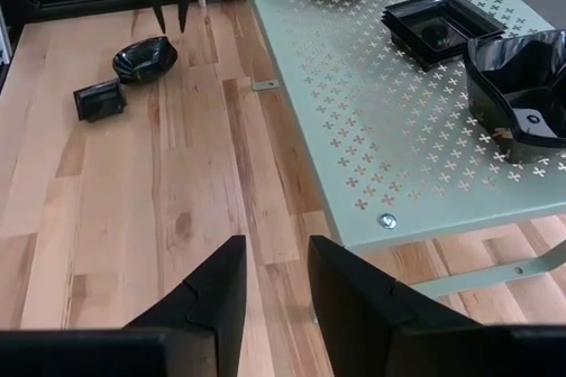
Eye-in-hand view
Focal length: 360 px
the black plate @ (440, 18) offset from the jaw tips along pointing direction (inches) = 8.5
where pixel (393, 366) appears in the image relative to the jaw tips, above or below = below
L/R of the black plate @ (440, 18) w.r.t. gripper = right
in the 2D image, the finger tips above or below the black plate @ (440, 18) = below
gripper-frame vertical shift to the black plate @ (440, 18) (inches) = up: 3.2
